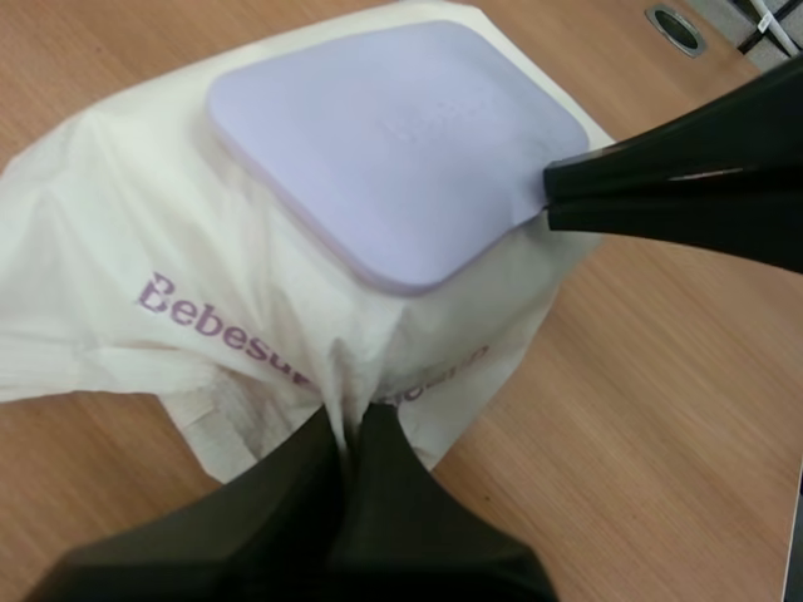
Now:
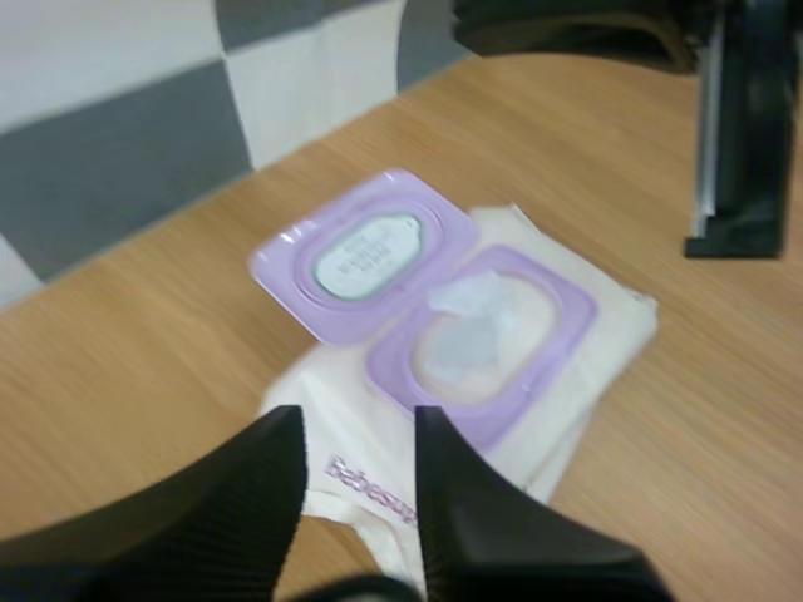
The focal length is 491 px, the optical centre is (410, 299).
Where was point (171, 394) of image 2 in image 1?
out of view
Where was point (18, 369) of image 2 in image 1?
out of view
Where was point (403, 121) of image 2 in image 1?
out of view
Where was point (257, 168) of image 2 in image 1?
out of view
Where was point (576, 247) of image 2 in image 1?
hidden
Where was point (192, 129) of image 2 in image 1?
out of view
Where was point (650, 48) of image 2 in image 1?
moved
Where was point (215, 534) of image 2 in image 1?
on the gripper
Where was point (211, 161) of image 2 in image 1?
out of view
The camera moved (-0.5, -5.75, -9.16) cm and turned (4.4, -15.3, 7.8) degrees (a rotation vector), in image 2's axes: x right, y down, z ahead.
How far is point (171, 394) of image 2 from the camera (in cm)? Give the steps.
In image 1: out of view, so can't triangulate
Depth ≈ 26.4 cm
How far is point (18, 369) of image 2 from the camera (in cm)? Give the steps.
In image 1: out of view, so can't triangulate
Depth ≈ 26.3 cm
